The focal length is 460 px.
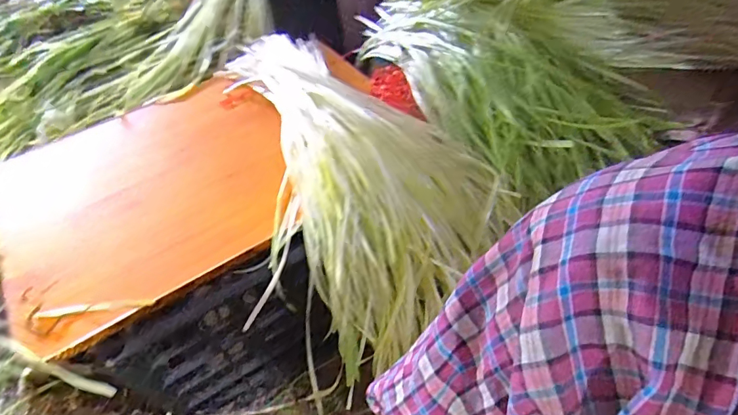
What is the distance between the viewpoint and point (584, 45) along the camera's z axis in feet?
2.240

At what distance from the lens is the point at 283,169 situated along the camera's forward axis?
0.642 metres

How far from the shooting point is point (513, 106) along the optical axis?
2.025 ft

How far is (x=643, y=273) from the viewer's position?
0.163 metres

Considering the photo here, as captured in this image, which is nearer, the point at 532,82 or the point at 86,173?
the point at 532,82

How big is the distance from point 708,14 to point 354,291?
57.7 cm

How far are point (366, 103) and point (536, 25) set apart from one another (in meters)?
0.278

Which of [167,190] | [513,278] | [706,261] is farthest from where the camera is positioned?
[167,190]

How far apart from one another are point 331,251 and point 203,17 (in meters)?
0.697

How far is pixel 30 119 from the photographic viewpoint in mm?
827

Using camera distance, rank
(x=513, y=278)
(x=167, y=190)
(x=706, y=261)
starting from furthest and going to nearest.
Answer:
(x=167, y=190)
(x=513, y=278)
(x=706, y=261)

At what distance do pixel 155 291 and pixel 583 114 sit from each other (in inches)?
23.11

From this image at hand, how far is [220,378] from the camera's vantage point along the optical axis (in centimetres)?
68.8

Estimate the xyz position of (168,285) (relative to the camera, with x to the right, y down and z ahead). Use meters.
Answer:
(-0.254, 0.099, 0.583)

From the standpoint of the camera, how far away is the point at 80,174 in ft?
2.282

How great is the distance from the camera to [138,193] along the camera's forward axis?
0.677m

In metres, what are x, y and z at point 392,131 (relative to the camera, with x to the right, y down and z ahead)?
(0.033, -0.107, 0.646)

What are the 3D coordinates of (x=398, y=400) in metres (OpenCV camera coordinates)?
(0.018, 0.121, 0.287)

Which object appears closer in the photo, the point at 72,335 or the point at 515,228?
the point at 515,228

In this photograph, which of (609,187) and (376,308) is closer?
(609,187)

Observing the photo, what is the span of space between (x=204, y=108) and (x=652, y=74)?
0.699m

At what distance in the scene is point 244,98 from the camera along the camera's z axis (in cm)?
77.4

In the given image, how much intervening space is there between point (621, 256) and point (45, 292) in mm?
628
